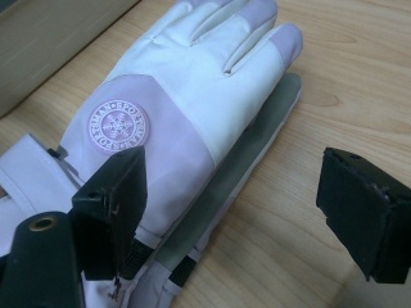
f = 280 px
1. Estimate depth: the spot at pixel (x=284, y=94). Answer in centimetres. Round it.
About 20 centimetres
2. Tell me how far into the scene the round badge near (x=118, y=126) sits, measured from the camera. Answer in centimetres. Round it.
About 14 centimetres
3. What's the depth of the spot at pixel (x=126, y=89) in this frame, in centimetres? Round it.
About 14 centimetres
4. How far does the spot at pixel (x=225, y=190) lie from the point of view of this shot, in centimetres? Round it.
About 18 centimetres
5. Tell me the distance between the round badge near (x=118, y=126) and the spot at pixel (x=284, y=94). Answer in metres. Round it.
About 0.12 metres
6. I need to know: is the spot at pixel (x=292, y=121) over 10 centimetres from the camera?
Yes
